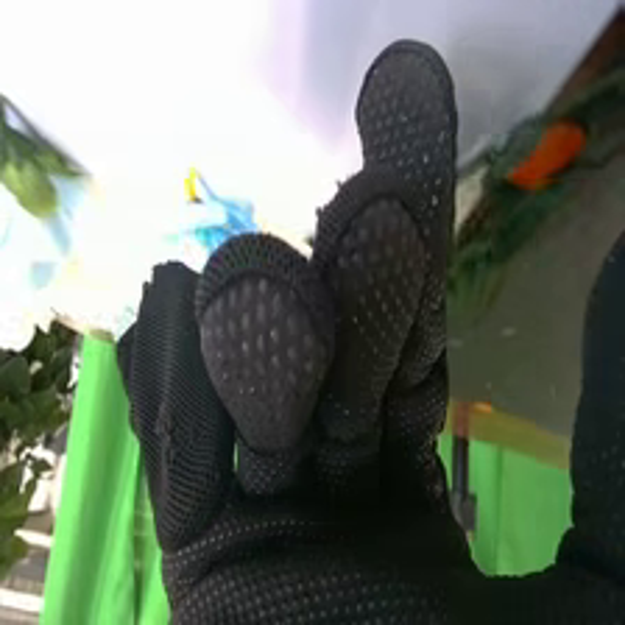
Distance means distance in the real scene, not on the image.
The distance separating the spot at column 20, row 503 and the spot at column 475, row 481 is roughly 3064 mm.
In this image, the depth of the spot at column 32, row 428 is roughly 2296 mm.
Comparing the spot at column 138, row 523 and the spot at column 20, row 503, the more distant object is the spot at column 20, row 503.
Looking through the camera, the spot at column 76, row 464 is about 1112 mm away.
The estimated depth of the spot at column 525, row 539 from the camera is 1135 mm.
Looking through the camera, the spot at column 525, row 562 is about 1124 mm away.
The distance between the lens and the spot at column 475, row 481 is 1151 mm.
